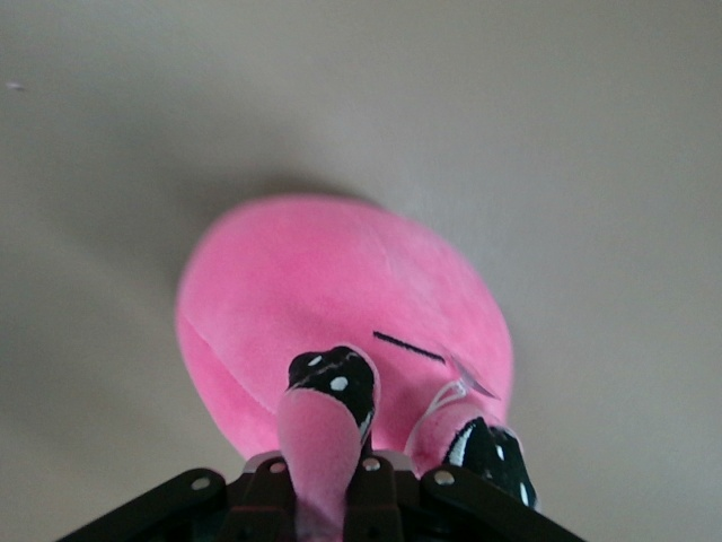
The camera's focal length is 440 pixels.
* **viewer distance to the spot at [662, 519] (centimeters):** 36
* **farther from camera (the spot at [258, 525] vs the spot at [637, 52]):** spot at [637, 52]
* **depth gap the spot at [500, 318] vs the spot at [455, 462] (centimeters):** 15
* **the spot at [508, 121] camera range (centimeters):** 29
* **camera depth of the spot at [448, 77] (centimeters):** 29
